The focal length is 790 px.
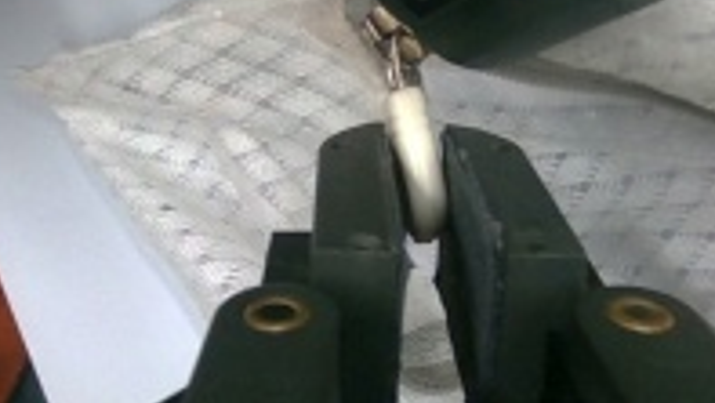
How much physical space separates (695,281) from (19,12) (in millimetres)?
146

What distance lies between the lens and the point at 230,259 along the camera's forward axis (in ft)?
0.49

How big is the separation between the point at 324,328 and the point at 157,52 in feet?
0.32

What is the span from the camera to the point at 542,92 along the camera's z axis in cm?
14.5

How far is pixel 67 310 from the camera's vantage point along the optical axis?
0.515 ft

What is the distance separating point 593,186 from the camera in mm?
142

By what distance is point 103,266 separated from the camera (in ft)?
0.51

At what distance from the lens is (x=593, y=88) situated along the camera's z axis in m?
0.14

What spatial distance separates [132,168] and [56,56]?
0.108ft

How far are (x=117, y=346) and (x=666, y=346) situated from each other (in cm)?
11.7

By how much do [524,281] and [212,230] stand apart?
91 millimetres

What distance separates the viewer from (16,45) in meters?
0.17

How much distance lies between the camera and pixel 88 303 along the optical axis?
0.512 feet

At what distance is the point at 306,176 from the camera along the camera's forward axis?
141 millimetres

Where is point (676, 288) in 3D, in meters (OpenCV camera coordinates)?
(0.055, 0.015, 0.137)

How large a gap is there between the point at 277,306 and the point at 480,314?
2.0 cm

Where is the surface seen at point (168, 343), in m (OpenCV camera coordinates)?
(-0.036, 0.027, 0.152)

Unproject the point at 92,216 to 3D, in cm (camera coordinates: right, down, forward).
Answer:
(-5.3, 0.3, 15.9)
